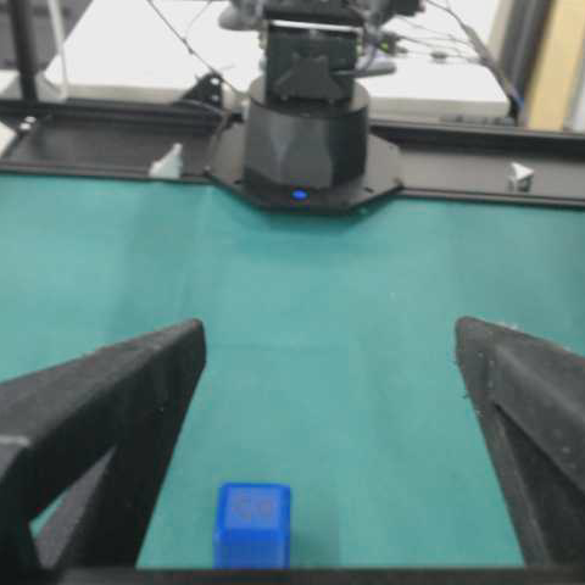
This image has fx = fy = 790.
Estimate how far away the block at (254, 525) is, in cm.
39.0
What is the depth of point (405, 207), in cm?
76.4
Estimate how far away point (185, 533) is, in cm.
44.6
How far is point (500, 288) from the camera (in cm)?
67.8
